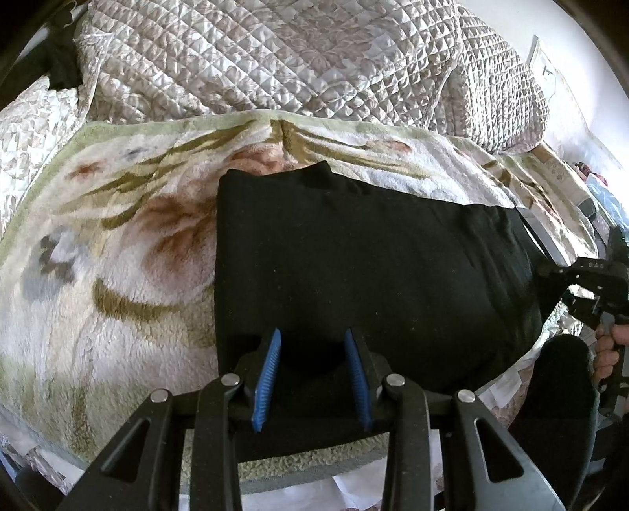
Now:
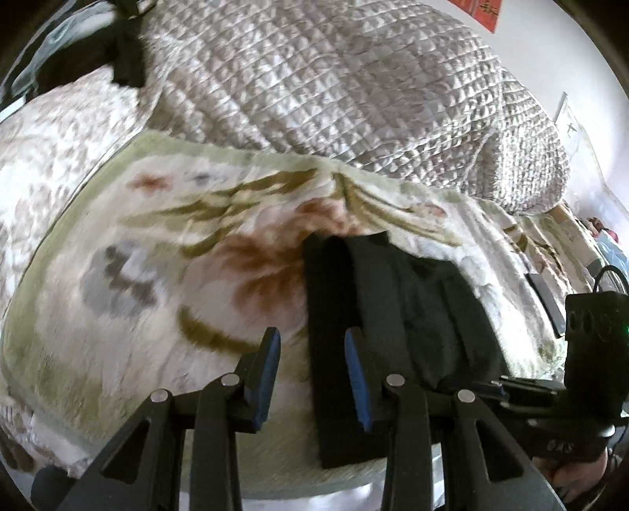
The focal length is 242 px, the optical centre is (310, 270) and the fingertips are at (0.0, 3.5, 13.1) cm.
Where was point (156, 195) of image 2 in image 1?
[88, 179]
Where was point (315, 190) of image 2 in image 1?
[248, 138]
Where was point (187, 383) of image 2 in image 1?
[93, 355]
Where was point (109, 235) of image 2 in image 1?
[45, 227]
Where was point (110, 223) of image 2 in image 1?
[46, 216]
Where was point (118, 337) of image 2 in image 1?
[43, 319]
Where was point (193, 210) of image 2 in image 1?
[119, 183]
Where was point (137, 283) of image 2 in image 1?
[61, 264]
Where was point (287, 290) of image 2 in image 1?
[199, 241]
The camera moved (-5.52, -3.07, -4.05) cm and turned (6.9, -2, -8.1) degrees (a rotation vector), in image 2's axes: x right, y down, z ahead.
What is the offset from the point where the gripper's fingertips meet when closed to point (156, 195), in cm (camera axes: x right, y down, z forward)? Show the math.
Same point in image 1: (88, 179)
Lens distortion: too large to triangulate
Depth by eye: about 24.9 cm
Right of the camera: about -19.5 cm
Down from the camera: about -9.4 cm
From the fingertips = (right, down, depth) - fingertips = (-19.5, -9.4, 24.9) - (0.0, 3.5, 13.1) = (-19.5, -12.9, 11.8) cm
Would closing now pinch that exact spot? no
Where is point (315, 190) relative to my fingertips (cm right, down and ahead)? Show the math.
Same point in image 1: (248, 138)
Lens distortion: too large to triangulate
Depth by eye: about 33.4 cm
Right of the camera: about 0.7 cm
Down from the camera: about -11.5 cm
From the fingertips = (right, down, depth) - fingertips = (0.7, -11.5, 33.4) - (0.0, 3.5, 13.1) = (0.7, -15.0, 20.3) cm
Would closing now pinch that exact spot? no
